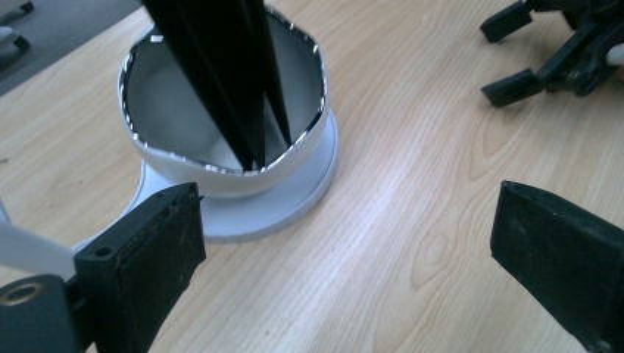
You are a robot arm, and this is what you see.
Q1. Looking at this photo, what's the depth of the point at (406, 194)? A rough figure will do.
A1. about 0.25 m

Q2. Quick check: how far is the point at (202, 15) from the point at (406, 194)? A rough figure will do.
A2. about 0.18 m

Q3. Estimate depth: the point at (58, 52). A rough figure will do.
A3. about 1.35 m

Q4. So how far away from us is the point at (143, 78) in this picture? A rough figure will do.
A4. about 0.20 m

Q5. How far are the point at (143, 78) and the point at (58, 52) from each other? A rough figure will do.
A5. about 1.58 m

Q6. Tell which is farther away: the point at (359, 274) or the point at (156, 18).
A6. the point at (359, 274)

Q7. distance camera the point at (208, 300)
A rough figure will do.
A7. about 0.22 m

